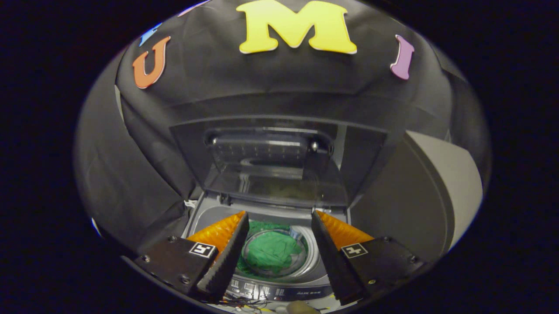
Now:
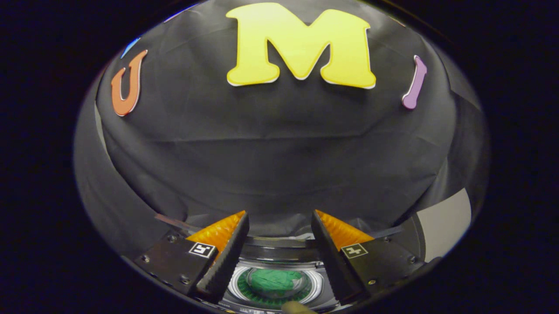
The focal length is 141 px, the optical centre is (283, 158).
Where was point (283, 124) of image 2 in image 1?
[283, 80]
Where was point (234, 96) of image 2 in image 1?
[244, 61]
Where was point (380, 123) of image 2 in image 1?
[370, 84]
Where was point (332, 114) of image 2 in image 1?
[323, 72]
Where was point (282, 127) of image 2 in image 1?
[283, 83]
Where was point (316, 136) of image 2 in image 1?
[312, 91]
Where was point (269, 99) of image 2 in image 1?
[271, 62]
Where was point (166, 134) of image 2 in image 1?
[185, 97]
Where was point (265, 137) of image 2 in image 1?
[269, 91]
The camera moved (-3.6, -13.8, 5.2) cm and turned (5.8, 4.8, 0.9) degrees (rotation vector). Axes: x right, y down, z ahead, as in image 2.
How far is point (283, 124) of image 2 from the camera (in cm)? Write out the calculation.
Match in image 1: (283, 80)
Lens distortion: too large to triangulate
Estimated depth ≈ 34.7 cm
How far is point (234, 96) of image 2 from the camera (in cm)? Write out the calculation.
Match in image 1: (244, 61)
Lens distortion: too large to triangulate
Estimated depth ≈ 28.9 cm
